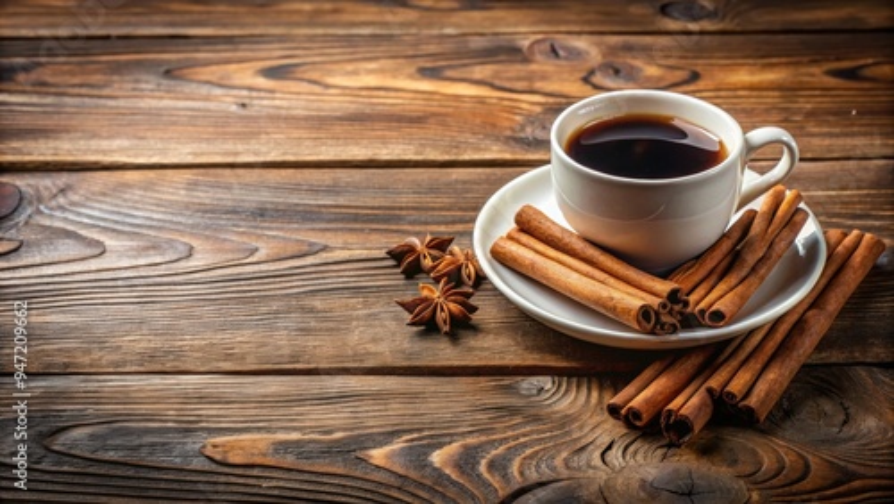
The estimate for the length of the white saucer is 138 mm.
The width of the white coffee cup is 101 mm.
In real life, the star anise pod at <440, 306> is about 32 mm long.
